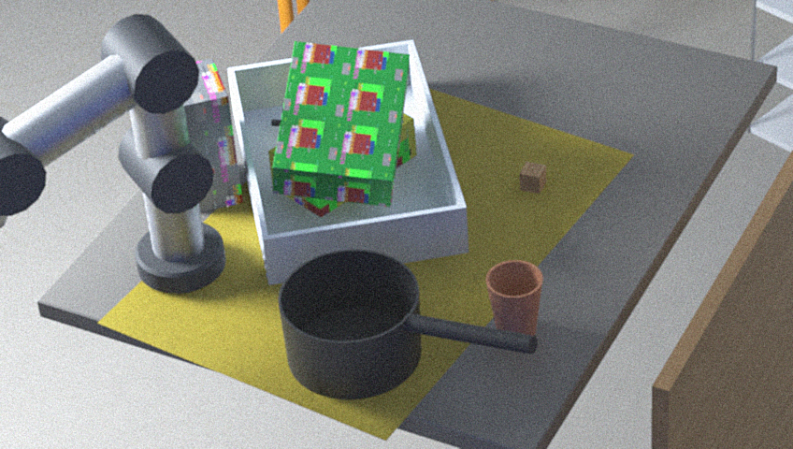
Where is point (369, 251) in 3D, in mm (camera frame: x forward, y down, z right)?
(2824, 33, -33)

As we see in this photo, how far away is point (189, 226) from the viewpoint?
2897mm

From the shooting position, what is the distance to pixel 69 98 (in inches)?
107.12

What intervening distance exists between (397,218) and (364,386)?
257 millimetres

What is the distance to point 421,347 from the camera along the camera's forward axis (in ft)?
9.231

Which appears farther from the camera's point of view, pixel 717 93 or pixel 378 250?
pixel 717 93

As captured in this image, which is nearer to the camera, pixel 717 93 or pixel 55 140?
pixel 55 140

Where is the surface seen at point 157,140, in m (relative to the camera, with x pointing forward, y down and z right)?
(2.801, -0.102, -0.291)

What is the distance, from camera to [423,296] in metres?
2.896

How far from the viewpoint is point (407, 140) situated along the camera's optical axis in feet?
10.124

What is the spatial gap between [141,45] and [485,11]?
0.787m

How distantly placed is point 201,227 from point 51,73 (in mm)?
1884

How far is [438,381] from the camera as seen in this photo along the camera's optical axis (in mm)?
2777

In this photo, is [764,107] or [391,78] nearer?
[391,78]

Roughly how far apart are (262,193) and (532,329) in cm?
46.5

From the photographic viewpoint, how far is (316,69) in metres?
3.013

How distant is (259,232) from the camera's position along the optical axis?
2.964m
